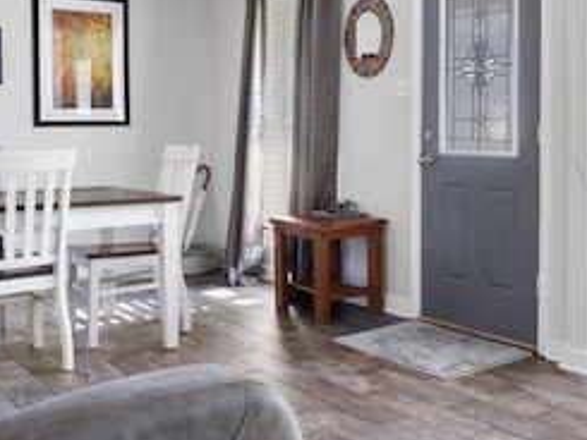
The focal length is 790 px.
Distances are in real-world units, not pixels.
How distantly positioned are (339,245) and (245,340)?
38.4 inches

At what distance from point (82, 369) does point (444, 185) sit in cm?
198

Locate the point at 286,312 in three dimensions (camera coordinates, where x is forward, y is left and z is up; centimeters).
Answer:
(490, 1, -54)

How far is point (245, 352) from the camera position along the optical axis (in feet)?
13.5

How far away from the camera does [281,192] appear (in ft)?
19.1

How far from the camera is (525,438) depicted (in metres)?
2.75

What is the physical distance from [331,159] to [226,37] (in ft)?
6.66

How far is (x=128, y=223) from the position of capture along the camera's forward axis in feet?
14.1

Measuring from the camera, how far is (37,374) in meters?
3.96

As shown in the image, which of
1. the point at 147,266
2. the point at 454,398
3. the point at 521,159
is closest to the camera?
the point at 454,398

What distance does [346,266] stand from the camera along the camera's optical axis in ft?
16.5

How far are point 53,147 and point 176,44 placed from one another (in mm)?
1237

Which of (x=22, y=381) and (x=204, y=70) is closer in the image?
(x=22, y=381)

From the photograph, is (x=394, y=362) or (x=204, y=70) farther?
(x=204, y=70)

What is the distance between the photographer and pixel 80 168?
6.44m

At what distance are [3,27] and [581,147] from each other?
14.4 feet

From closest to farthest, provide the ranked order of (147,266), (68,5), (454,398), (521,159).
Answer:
(454,398) → (521,159) → (147,266) → (68,5)

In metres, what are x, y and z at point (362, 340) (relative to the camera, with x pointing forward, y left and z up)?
(4.18, -0.38, -0.62)

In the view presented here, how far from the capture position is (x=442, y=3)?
13.9ft

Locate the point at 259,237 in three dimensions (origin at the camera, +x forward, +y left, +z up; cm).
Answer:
(606, 21, -12)

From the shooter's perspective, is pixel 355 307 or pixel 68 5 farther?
pixel 68 5

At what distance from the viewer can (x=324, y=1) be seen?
502 cm

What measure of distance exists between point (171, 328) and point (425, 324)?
1.33 meters
